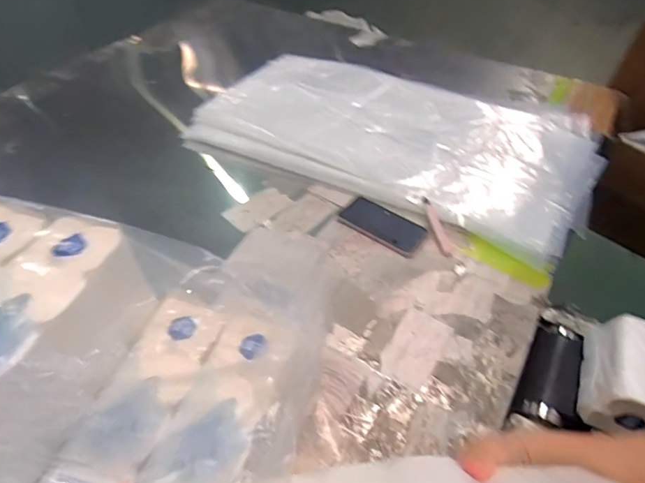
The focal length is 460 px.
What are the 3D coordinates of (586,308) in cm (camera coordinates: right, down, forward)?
(95.2, 24.1, 165.4)

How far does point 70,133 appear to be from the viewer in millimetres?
1080

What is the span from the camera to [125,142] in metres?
1.046

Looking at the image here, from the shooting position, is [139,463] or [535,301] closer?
[139,463]

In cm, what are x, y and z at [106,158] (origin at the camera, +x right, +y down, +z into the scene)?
(-47.3, -18.3, 100.6)

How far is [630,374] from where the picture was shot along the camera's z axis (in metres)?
0.530

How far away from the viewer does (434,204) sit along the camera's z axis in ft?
2.847

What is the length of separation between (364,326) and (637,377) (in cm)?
35.0

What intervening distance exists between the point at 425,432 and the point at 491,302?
24.8 cm

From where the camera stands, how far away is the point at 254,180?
950 millimetres

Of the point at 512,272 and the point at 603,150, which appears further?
the point at 603,150

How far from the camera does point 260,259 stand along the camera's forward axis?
31.47 inches

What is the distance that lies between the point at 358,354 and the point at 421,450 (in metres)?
0.155

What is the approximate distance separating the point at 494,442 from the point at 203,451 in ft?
0.933

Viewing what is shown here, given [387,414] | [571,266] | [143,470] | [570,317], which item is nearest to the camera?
[143,470]

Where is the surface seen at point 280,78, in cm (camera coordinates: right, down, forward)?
(-10.5, -41.2, 115.7)

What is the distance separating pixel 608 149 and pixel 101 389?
1113 mm

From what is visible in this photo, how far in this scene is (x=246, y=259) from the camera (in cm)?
80.5

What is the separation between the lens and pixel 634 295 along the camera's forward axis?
1574mm

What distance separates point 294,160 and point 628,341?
0.669 metres

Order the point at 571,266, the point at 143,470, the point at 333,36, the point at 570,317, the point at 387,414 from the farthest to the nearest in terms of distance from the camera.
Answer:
1. the point at 571,266
2. the point at 333,36
3. the point at 570,317
4. the point at 387,414
5. the point at 143,470

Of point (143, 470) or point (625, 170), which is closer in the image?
point (143, 470)

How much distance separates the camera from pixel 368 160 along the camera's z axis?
0.972 m
